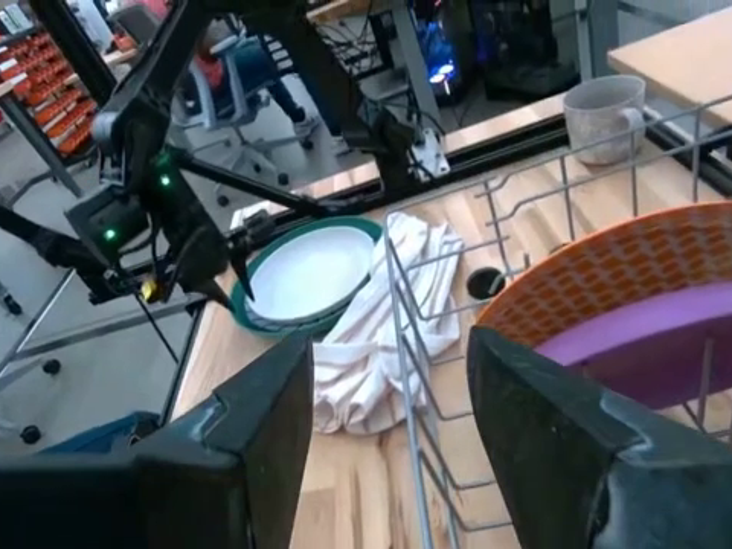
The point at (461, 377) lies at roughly 20.7 inches from the camera.
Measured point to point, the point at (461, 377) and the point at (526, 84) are 102.1 inches apart.
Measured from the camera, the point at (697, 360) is 10.5 inches away.
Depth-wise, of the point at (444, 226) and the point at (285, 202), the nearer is the point at (444, 226).
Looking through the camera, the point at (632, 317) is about 9.7 inches away.
